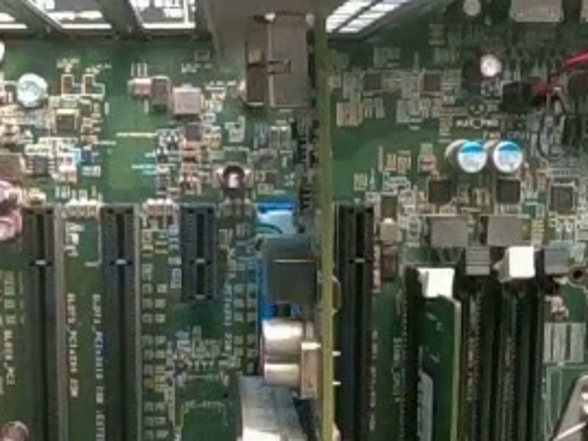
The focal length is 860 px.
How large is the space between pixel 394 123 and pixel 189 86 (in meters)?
0.06

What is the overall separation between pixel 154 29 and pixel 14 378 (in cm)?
9.9

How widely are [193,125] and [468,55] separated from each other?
7.5 centimetres

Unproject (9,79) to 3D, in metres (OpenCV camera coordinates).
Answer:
(-0.074, -0.036, 0.218)

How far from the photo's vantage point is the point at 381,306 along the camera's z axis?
0.23 m

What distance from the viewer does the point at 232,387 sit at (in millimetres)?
232

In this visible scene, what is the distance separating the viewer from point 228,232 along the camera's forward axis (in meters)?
0.23

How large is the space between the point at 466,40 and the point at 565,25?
0.03m

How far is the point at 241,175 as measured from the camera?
0.22 metres

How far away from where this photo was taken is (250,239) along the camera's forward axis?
0.23 metres

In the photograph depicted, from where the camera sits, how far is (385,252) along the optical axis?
0.764 feet

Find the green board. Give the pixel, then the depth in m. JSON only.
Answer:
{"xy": [84, 129], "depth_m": 0.221}

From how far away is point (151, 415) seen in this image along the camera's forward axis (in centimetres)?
23.0

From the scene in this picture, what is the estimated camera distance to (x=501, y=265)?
0.735 feet

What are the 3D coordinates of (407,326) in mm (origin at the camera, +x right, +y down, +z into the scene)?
(30, 28, 234)
